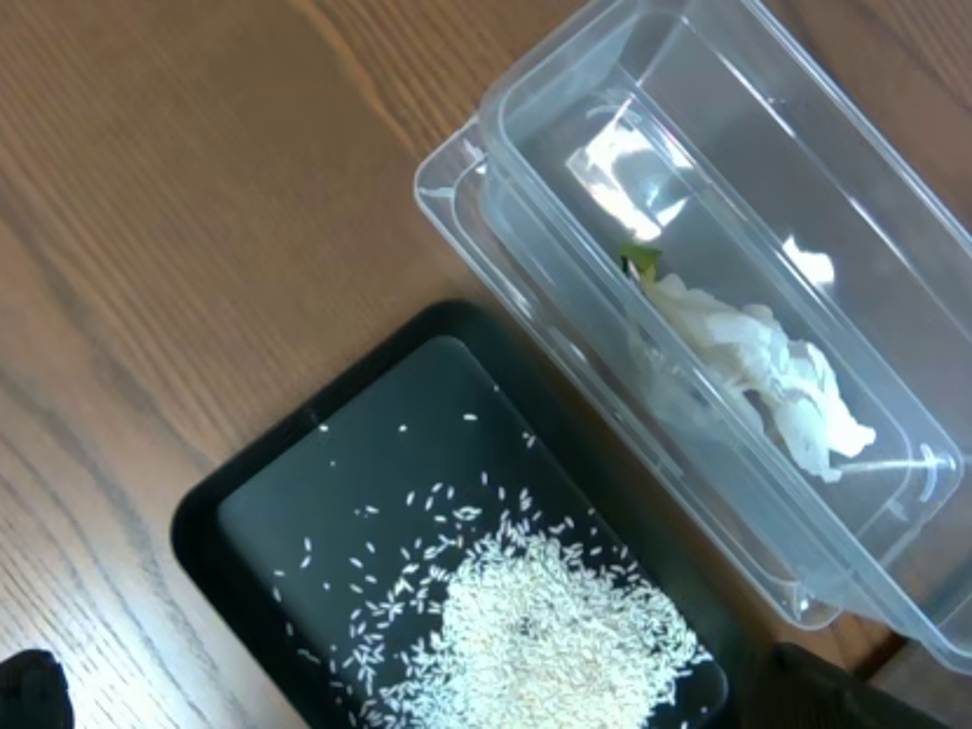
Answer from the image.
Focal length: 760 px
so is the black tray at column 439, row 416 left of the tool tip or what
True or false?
false
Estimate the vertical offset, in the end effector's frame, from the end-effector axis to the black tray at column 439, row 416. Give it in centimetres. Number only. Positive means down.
10.3
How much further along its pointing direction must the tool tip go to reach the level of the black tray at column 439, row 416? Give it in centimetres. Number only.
28.9
